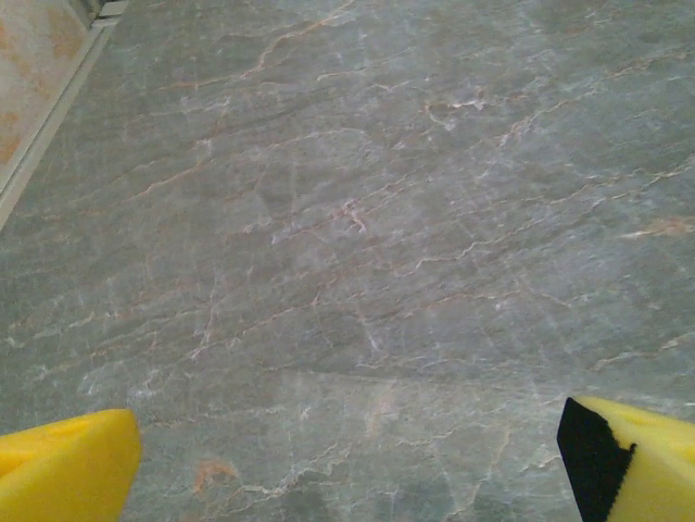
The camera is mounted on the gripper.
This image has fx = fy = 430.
Depth to the spot at pixel <41, 228>, please. -> 10.4 in
Tell me the distance from the camera to the spot at pixel <74, 243>. -> 10.0 in
In this picture, how far from the camera is the spot at pixel <222, 326>? -> 8.4 in
What distance is the spot at pixel <140, 220> from the camera at? -> 10.1 in
Estimate the distance between the camera and the spot at pixel <325, 286>. -> 8.5 in
how far apart the spot at pixel <449, 337> and the spot at pixel <74, 243> -> 8.8 in
